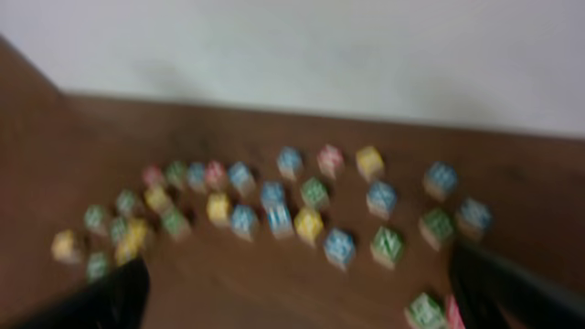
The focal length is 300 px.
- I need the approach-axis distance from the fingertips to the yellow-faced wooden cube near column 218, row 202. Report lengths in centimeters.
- 33.4 cm
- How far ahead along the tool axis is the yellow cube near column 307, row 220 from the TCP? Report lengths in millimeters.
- 292 mm
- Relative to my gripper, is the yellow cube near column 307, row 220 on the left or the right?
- right
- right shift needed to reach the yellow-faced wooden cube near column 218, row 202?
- no
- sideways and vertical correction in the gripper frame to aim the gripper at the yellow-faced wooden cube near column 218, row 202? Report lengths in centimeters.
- left: 11.7 cm and down: 18.4 cm
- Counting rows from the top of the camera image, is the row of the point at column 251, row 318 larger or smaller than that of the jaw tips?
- larger
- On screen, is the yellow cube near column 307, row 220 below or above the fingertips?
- above
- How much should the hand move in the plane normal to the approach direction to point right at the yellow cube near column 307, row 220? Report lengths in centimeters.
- right: 2.4 cm and down: 18.8 cm
